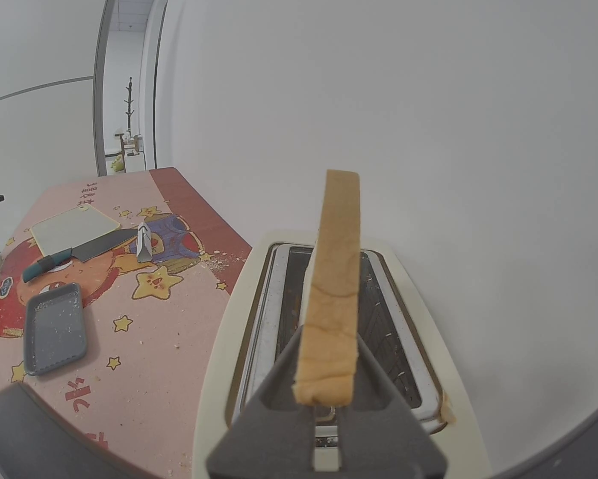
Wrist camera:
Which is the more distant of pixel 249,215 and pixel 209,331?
Looks like pixel 249,215.

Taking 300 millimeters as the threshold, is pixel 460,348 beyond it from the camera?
No.

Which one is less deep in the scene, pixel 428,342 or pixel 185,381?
pixel 428,342

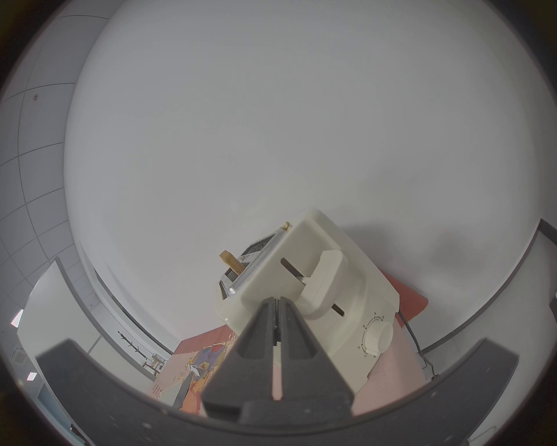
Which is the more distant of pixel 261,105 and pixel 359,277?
Looks like pixel 261,105.

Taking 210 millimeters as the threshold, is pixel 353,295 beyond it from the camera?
No.

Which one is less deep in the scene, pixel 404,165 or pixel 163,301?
pixel 404,165

